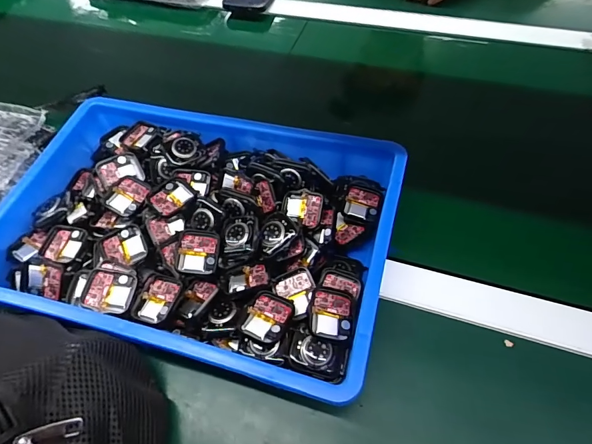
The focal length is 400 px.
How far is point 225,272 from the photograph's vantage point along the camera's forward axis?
368 mm

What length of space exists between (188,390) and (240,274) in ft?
0.35

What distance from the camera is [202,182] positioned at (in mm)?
412

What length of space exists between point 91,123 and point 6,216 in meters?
0.14

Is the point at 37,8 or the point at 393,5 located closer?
the point at 393,5

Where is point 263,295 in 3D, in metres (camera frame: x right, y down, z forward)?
(-0.028, 0.062, 0.339)

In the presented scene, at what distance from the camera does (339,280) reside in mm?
344

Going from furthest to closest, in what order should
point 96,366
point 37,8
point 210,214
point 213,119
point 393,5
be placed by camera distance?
point 37,8 > point 393,5 > point 213,119 > point 210,214 > point 96,366

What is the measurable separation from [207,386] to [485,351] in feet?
0.74

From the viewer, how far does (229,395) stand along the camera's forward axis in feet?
1.11

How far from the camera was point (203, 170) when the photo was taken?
41.7 cm

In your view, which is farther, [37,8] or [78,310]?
[37,8]

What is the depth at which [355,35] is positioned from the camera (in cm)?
65.3

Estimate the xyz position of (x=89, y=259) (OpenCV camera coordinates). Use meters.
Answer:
(-0.198, 0.035, 0.384)

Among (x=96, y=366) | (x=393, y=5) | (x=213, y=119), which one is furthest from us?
(x=393, y=5)

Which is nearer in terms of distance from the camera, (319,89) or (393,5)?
(393,5)

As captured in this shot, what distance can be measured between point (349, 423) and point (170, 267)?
0.655ft

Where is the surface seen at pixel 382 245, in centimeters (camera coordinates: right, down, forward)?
(7.2, 2.0, 33.2)

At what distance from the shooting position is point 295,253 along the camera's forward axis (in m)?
0.37

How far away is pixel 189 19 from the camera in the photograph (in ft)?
2.41

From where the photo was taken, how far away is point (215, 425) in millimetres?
331

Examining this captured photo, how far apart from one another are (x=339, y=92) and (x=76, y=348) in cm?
103.8

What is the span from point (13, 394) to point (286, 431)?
19.2cm
